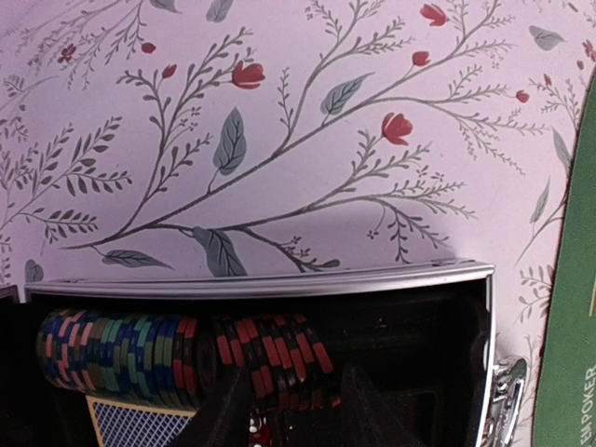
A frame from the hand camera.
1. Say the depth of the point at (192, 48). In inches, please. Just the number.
6
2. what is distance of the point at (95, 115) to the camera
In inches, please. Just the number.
6
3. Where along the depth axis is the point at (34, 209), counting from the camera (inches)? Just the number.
6
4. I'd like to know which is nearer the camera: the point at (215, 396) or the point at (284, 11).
point at (215, 396)
